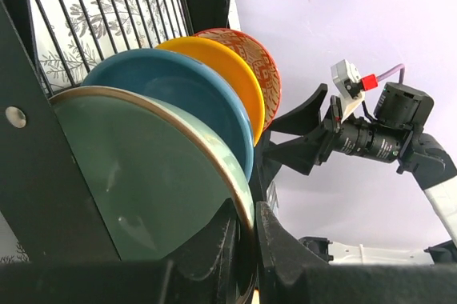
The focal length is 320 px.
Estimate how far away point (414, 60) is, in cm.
68.5
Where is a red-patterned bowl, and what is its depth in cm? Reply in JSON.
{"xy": [246, 46], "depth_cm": 30.1}
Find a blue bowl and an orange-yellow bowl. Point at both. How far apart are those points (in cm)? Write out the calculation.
Blue bowl: pixel (170, 77), depth ≈ 18.3 cm
Orange-yellow bowl: pixel (210, 53), depth ≈ 23.4 cm
Gap in the image plane ≈ 3.7 cm
Depth gap = 23.4 − 18.3 = 5.1 cm
Straight-line distance = √(gap in the image plane² + depth gap²) = √(3.7² + 5.1²) = 6.3 cm
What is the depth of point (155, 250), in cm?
16.8
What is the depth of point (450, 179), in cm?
47.6
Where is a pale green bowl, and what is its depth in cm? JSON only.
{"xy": [161, 173], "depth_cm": 15.2}
